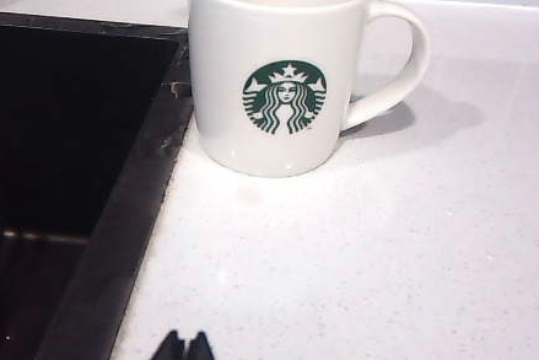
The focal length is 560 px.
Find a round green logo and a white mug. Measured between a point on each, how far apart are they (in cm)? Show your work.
Round green logo: at (285, 90), depth ~ 25.3 cm
White mug: at (278, 19), depth ~ 23.3 cm
Difference across the image ~ 2.8 cm
Depth difference = 25.3 - 23.3 = 2.0 cm
Distance = sqrt(difference across the image**2 + depth difference**2) = sqrt(2.8**2 + 2.0**2) = 3.4 cm
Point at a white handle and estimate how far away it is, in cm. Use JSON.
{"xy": [365, 108], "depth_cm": 30.6}
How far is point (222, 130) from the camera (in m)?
0.278
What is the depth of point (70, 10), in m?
0.460
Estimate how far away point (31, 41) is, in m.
0.419
